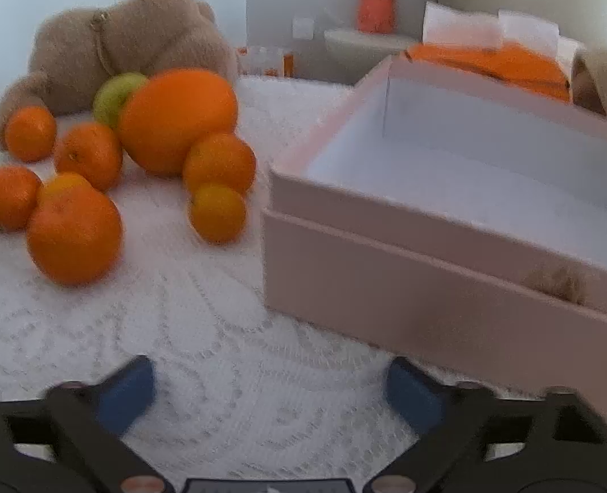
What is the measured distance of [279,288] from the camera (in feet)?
0.563

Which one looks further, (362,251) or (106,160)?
(106,160)

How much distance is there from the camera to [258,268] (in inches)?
8.00

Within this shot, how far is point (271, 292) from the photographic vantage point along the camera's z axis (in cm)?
17.5

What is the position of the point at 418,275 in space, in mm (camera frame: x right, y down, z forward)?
(39, 10, 140)

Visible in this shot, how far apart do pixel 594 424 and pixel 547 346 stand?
0.072 m

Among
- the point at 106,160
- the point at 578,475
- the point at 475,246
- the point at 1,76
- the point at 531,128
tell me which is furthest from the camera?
the point at 1,76

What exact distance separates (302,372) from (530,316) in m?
0.087

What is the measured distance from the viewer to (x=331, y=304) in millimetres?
165

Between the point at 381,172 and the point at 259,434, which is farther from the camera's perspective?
the point at 381,172

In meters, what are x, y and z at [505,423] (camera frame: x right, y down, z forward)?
(0.044, 0.037, 0.078)

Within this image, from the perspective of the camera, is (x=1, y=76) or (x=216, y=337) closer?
(x=216, y=337)

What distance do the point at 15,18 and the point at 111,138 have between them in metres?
0.579

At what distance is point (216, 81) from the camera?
0.831ft

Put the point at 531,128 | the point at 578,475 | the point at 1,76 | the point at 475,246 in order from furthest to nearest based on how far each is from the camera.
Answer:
1. the point at 1,76
2. the point at 531,128
3. the point at 475,246
4. the point at 578,475

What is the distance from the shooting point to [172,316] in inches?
6.93

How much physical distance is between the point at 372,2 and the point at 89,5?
102.4cm

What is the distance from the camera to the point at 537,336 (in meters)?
0.133

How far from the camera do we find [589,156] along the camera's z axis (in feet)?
0.834

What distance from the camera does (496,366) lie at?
5.86 inches

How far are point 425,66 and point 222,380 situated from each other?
9.62 inches

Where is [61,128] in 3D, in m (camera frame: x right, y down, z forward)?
(-0.221, -0.112, 0.336)

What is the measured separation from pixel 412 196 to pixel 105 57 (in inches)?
11.22
